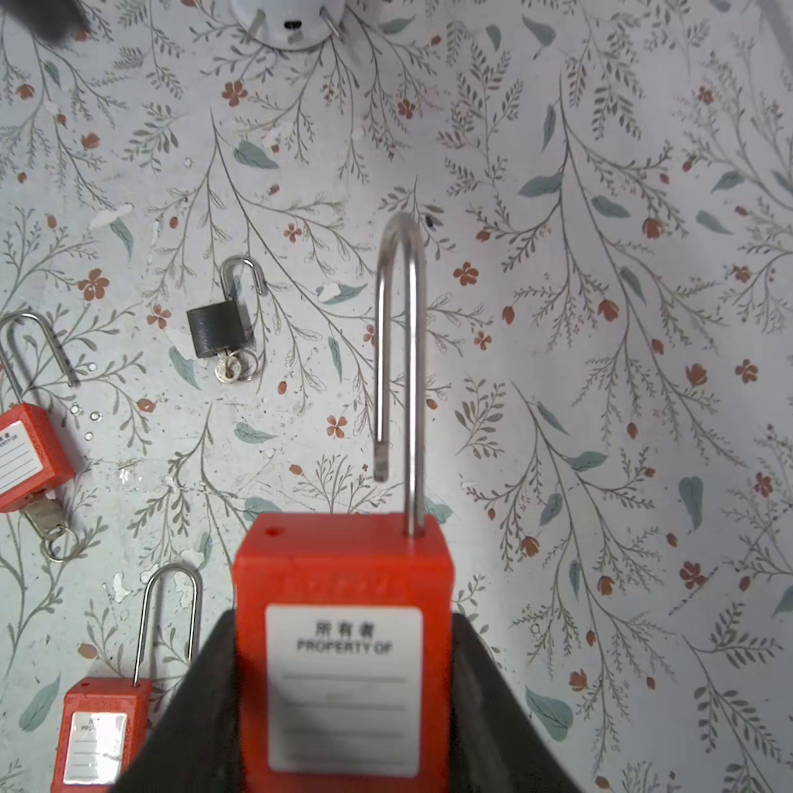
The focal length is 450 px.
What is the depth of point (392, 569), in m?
0.076
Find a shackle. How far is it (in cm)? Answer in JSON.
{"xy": [176, 566], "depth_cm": 25.8}
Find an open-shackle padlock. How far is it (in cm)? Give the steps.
Pixel: (221, 334)
Edges: (222, 381), (229, 258)
Apparent span = sqrt((229 - 222)**2 + (381 - 258)**2) = 123 px
True span ~ 7.9 cm
Distance = focal length * true span / apparent span = 450 * 7.9 / 123 = 28.9 cm
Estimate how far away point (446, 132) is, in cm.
33.1
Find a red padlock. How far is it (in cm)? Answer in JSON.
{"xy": [344, 582], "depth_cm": 7.6}
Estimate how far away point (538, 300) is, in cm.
31.4
